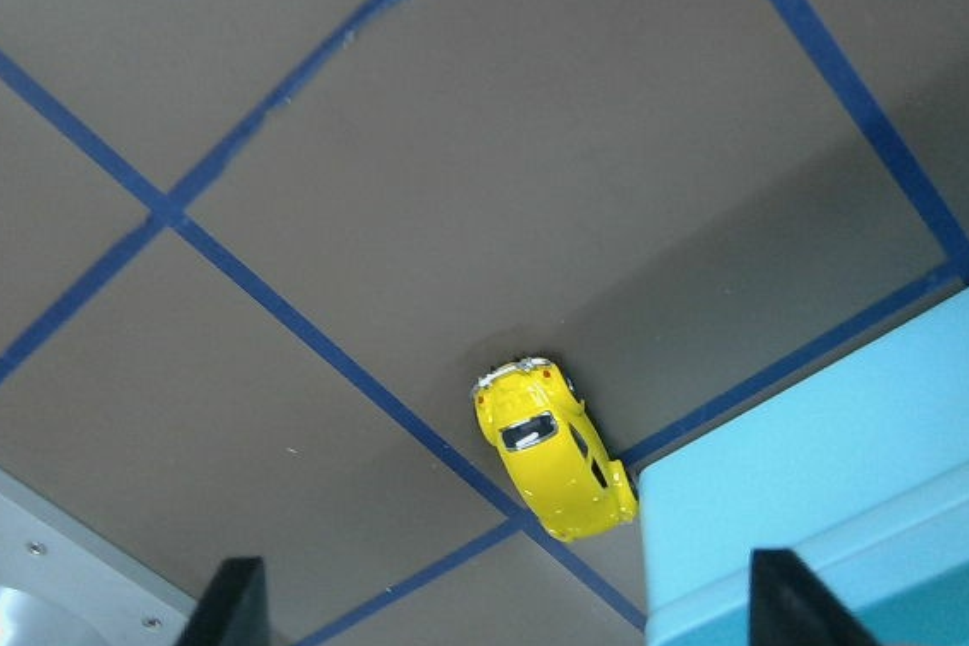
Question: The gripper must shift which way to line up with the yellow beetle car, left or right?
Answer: right

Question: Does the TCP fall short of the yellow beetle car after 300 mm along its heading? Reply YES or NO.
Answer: NO

